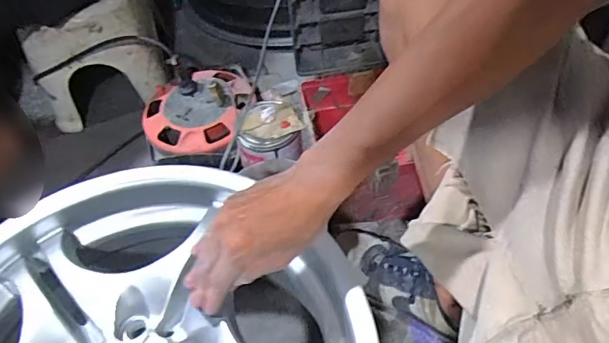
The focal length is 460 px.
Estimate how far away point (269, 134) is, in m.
0.698
